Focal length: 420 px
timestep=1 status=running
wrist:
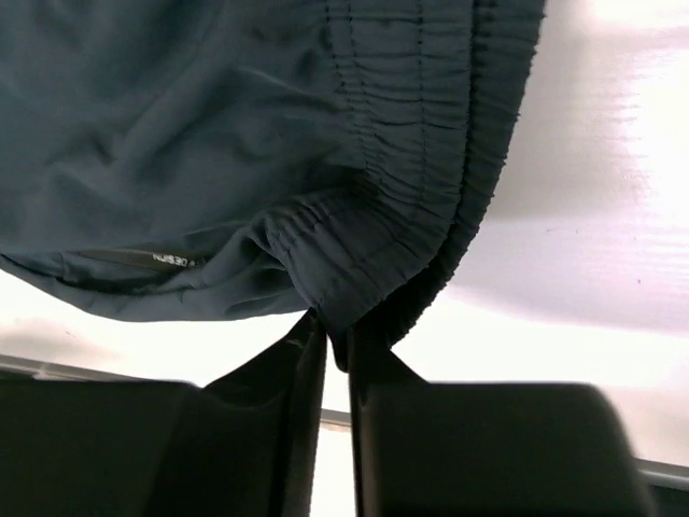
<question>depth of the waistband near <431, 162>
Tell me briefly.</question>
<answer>13.2 centimeters.</answer>
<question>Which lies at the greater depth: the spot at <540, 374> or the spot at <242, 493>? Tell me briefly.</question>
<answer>the spot at <540, 374></answer>
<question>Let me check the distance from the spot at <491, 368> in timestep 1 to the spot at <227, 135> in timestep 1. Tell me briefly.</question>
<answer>I'd say 15.7 centimeters.</answer>
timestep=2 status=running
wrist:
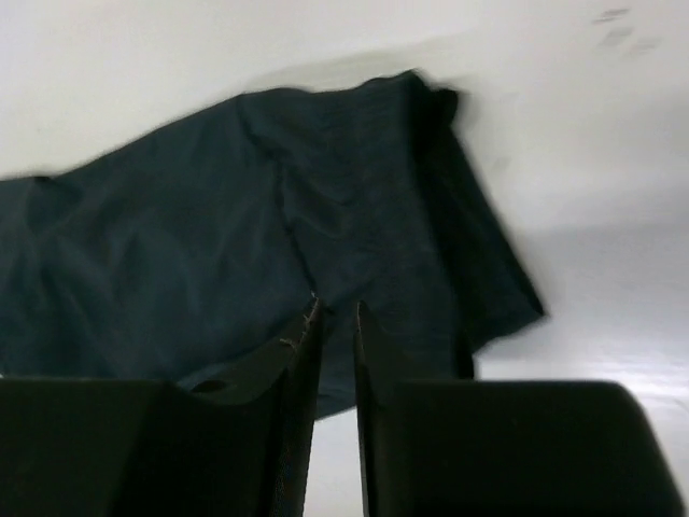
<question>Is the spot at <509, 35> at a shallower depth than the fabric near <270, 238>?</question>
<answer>Yes.</answer>
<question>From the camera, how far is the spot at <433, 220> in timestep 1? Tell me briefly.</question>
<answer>Around 13.8 centimeters.</answer>
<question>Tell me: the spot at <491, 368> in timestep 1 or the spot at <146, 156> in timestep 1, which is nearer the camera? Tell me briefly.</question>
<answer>The nearer one is the spot at <146, 156> in timestep 1.</answer>
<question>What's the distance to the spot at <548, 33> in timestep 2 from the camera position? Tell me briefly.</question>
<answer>The depth is 21.8 centimeters.</answer>
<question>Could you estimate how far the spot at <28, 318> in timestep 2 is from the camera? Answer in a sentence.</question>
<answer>The camera is 33.7 centimeters from the spot at <28, 318> in timestep 2.</answer>
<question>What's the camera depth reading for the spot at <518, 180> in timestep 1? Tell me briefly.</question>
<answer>Roughly 13.9 centimeters.</answer>
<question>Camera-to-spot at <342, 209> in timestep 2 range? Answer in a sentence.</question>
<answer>The camera is 25.7 centimeters from the spot at <342, 209> in timestep 2.</answer>
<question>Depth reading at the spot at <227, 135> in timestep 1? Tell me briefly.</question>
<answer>It's 15.5 centimeters away.</answer>
